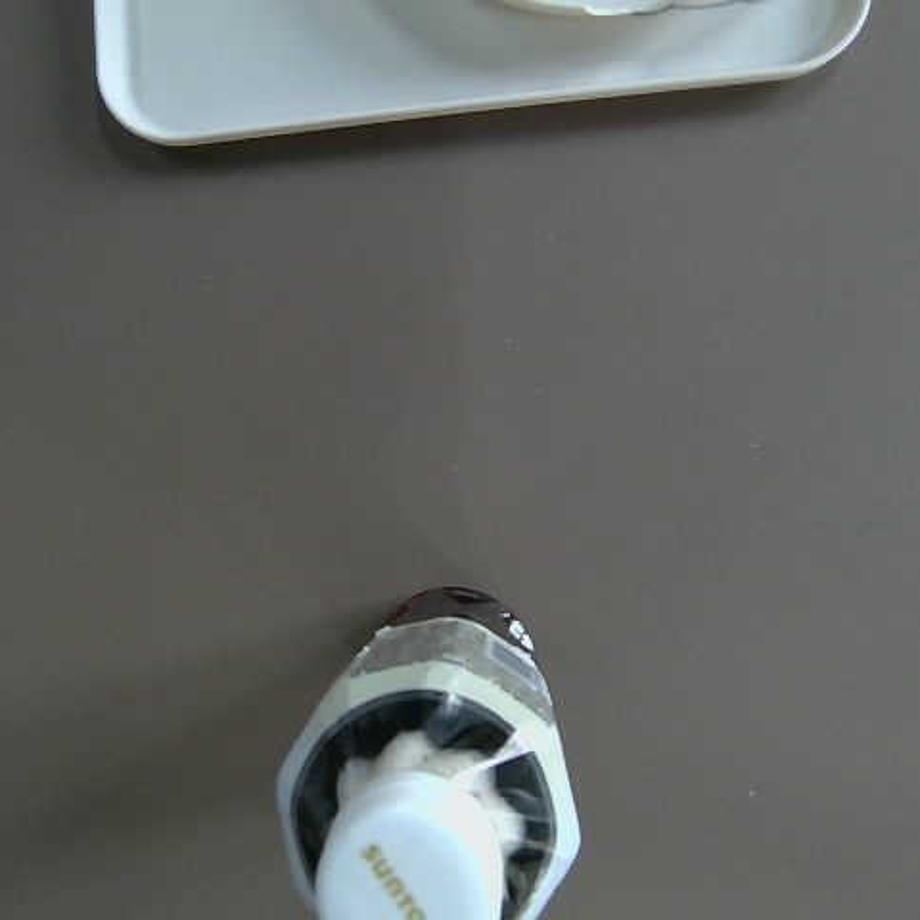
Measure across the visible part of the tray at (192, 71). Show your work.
True size ≈ 28.2 cm
Edges: (98, 71), (805, 71)
Size in the image = 805 − 98 = 707 px
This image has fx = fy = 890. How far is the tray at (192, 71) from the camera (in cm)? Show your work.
Depth = focal length × true size / size in the image = 890 × 28.2 / 707 = 35.5 cm
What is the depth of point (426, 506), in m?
0.353
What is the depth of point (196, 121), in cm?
37.1
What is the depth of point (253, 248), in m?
0.367
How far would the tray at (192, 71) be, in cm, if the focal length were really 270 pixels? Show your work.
Depth = focal length × true size / size in the image = 270 × 28.2 / 707 = 10.8 cm
